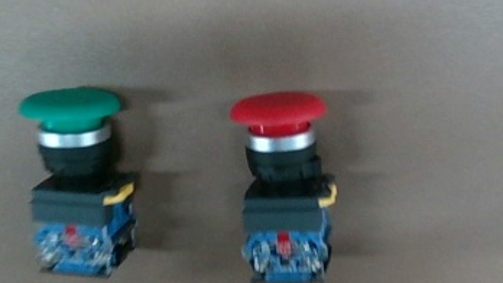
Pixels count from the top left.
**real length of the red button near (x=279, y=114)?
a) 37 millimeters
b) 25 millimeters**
a) 37 millimeters

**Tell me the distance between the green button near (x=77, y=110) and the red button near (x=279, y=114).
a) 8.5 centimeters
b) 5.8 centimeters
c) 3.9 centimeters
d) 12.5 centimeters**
a) 8.5 centimeters

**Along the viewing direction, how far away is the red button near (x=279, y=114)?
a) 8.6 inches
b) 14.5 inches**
a) 8.6 inches

